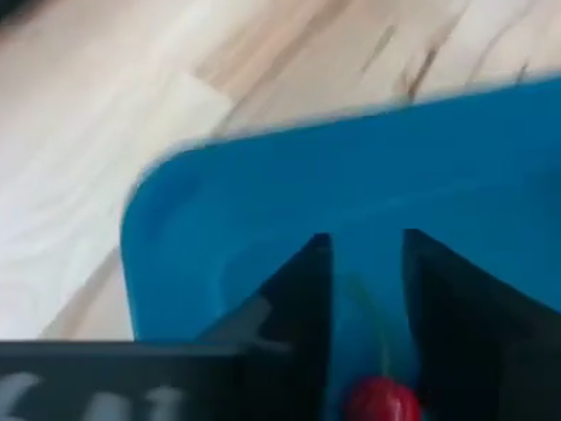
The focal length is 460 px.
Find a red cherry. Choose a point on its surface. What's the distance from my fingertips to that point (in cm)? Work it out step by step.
Where the fingertips would meet: pixel (365, 251), depth ≈ 11.0 cm
Red cherry: pixel (382, 400), depth ≈ 13.2 cm
Forward = object depth − fingertip depth = 13.2 − 11.0 = 2.2 cm
Right of the fingertips ≈ 0.7 cm
Down from the fingertips ≈ 4.7 cm
Total distance = √(forward² + right² + down²) = √(2.2² + 0.7² + 4.7²) = 5.2 cm
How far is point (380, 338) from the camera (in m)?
0.151
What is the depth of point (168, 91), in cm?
17.5
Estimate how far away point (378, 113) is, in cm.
9.8
